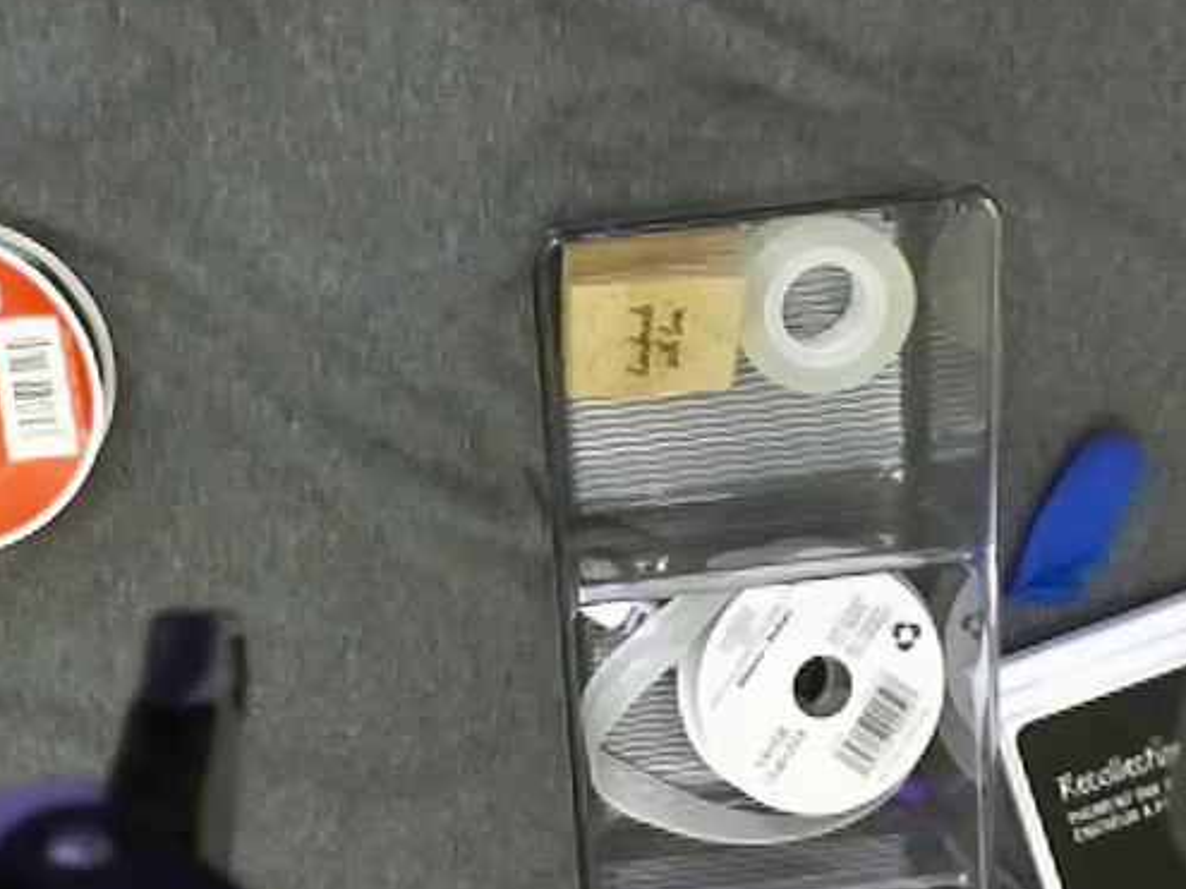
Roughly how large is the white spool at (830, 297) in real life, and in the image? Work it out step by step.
Real size: about 5.3 cm
Endpoints: (830, 216), (830, 391)
Size in the image = 391 - 216 = 175 px
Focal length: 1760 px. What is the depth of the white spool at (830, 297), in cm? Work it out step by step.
Depth = focal length * real size / size in the image = 1760 * 5.3 / 175 = 53.3 cm
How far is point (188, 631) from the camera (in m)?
0.148
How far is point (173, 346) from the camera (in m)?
0.537
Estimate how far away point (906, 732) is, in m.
0.573
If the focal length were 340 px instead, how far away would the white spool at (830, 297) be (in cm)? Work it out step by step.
Depth = focal length * real size / size in the image = 340 * 5.3 / 175 = 10.3 cm
